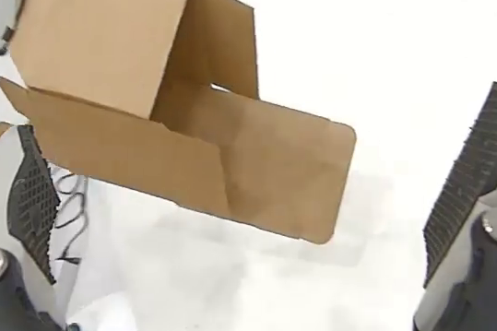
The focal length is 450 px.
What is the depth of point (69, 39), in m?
0.244
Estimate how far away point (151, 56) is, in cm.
22.7
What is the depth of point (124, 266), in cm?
43.5
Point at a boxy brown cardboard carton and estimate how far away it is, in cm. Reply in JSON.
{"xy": [136, 66], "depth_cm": 22.7}
